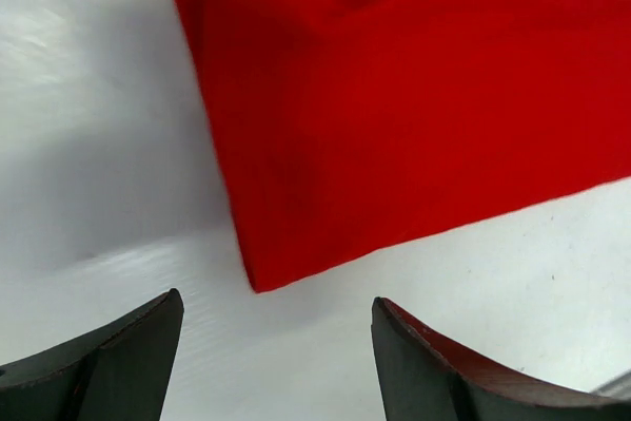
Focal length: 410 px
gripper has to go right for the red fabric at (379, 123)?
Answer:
Yes
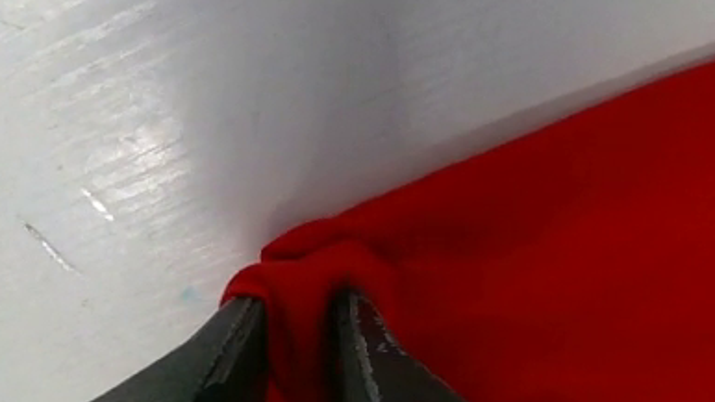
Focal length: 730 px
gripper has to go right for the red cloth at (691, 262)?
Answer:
Yes
